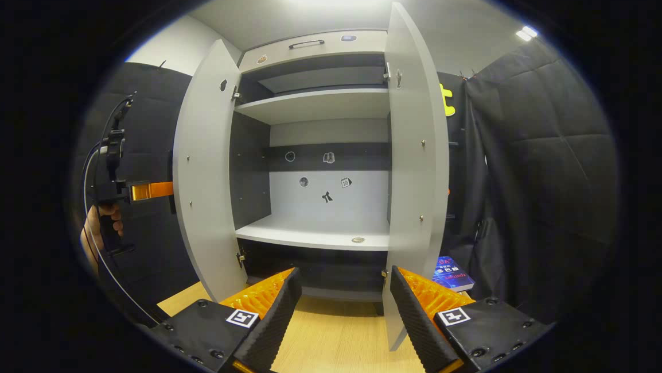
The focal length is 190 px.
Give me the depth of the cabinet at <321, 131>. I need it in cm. 66.7 cm
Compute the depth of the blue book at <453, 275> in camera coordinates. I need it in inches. 18.5 in
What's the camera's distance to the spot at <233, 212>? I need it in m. 0.506 m
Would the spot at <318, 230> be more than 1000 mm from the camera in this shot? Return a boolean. false
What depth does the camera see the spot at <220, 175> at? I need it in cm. 44.9 cm
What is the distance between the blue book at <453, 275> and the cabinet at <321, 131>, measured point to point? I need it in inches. 30.5 in
